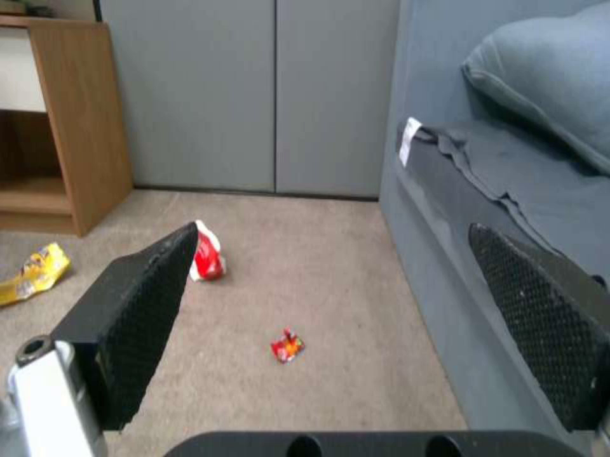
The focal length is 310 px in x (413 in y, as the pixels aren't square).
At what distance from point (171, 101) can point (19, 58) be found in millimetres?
435

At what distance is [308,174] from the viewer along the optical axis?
1.260 metres

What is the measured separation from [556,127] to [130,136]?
1345 millimetres

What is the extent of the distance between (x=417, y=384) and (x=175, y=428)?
439mm

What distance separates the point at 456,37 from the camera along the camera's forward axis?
0.883 meters

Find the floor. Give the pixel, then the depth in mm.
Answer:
[331,254], 947 mm

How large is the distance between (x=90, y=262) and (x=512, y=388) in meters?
0.959

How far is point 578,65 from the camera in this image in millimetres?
573

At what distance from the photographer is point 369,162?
1.233 meters

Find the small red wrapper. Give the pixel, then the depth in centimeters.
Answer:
[287, 346], 64.8 centimeters

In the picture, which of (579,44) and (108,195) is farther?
(108,195)

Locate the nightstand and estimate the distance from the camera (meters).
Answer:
(77,126), 0.889 meters

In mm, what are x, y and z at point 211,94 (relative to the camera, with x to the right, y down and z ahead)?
(-353, -371, 1150)

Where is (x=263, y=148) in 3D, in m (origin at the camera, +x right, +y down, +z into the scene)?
(-0.169, -0.234, 1.230)

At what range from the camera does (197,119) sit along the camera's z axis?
118.7 cm

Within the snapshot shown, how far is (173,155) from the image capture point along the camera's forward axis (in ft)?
4.072

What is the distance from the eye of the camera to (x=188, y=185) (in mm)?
1293

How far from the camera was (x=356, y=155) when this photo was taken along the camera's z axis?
1.224 metres

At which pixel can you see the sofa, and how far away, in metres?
(483, 190), 0.469 metres

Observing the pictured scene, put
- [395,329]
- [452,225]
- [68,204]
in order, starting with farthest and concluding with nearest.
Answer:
[68,204] > [395,329] > [452,225]

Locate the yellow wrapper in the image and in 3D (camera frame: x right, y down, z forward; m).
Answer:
(35, 273), at (-0.664, 0.085, 0.749)

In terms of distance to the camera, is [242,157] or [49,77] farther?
[242,157]
